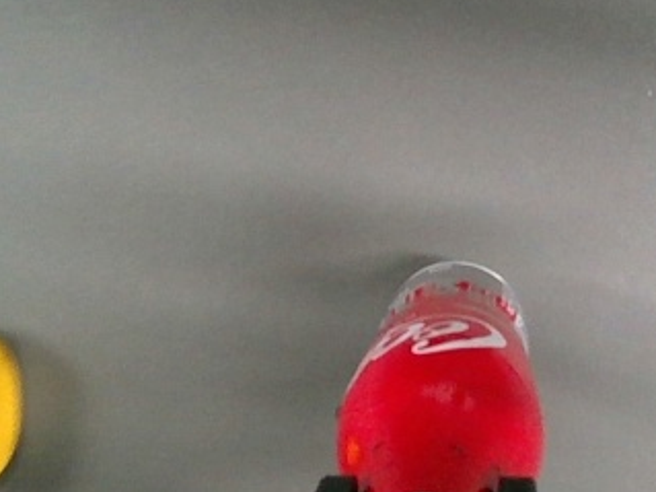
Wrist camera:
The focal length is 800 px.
The spot at pixel x=142, y=406 has a depth from the camera of 38.1 cm.
The spot at pixel x=274, y=392 is farther from the camera than the spot at pixel x=504, y=320 by 14.4 cm.
Measured from the camera, the spot at pixel x=393, y=470 is 14.5 cm away.
In camera coordinates, the spot at pixel x=562, y=215 has a depth of 33.0 cm.
